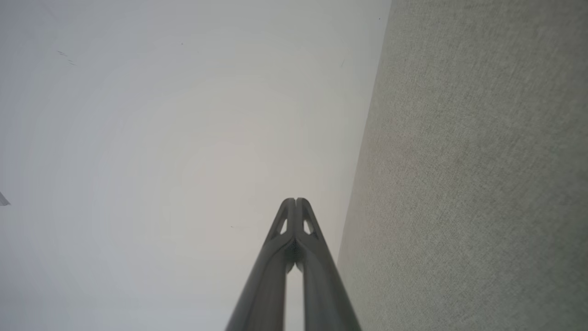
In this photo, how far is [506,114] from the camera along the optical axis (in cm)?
12.5

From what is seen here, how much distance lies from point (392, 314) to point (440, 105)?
22.0cm

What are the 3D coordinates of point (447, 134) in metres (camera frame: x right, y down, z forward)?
(0.116, -0.037, 0.169)

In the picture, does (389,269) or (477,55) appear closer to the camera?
(477,55)

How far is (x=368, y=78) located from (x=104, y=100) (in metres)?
0.567

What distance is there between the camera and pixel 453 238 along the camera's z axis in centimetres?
16.4

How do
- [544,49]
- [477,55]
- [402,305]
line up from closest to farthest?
[544,49] → [477,55] → [402,305]

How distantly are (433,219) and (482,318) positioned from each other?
7.3cm

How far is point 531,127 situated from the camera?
112 mm

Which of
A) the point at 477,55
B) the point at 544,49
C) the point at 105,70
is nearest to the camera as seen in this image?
the point at 544,49

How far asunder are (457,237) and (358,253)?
21.1cm

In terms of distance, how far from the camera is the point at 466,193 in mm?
152

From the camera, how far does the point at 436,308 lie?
0.590 ft

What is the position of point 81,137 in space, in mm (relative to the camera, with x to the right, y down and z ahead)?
(-465, -99, 480)

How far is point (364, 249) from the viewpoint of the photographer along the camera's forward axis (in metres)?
0.329

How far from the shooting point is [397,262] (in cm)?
23.8

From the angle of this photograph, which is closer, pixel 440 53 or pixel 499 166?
pixel 499 166

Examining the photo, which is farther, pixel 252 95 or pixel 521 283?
pixel 252 95

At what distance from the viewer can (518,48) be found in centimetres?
11.7

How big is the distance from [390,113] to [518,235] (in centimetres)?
17.9

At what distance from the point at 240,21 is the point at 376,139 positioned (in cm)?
36.0

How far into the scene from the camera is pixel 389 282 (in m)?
0.254

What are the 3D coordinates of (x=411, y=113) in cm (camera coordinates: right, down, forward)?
(11.2, -6.6, 21.5)
